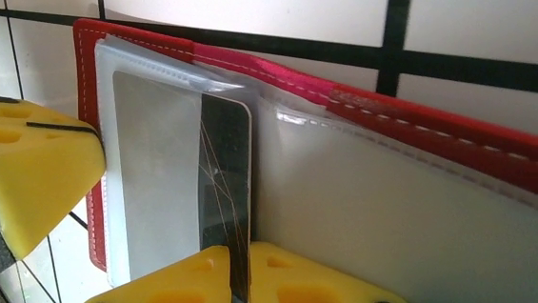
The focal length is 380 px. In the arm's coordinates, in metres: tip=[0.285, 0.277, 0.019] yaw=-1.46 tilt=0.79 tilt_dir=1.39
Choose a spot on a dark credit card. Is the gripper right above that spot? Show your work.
Dark credit card: pixel (226, 170)
Going straight down, the gripper lands at: (260, 252)
Gap right in the picture: about -0.002 m
Gap up in the picture: about 0.025 m
Picture right, in the arm's axes = (cos(yaw), sin(yaw)) = (cos(-1.46), sin(-1.46)) = (0.111, -0.994)
Picture up, in the arm's axes = (-sin(yaw), cos(yaw)) = (0.994, 0.111)
Move = gap right * picture right + gap up * picture up = -0.002 * (0.111, -0.994) + 0.025 * (0.994, 0.111) = (0.025, 0.005) m
Goal = tip + move = (0.285, 0.277) + (0.025, 0.005) = (0.310, 0.282) m
Distance to move = sqrt(0.025^2 + 0.005^2) = 0.025 m
Lined up (within 0.02 m)? 0.025 >= 0.02, so no
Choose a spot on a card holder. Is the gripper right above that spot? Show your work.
Card holder: pixel (386, 108)
Going straight down, the gripper lands at: (260, 252)
Gap right in the picture: about 0.031 m
Gap up in the picture: about 0.043 m
Picture right, in the arm's axes = (cos(yaw), sin(yaw)) = (cos(-1.46), sin(-1.46)) = (0.111, -0.994)
Picture up, in the arm's axes = (-sin(yaw), cos(yaw)) = (0.994, 0.111)
Move = gap right * picture right + gap up * picture up = 0.031 * (0.111, -0.994) + 0.043 * (0.994, 0.111) = (0.046, -0.026) m
Goal = tip + move = (0.285, 0.277) + (0.046, -0.026) = (0.331, 0.251) m
Distance to move = sqrt(0.046^2 + (-0.026)^2) = 0.053 m
Lined up (within 0.02 m)? 0.053 >= 0.02, so no
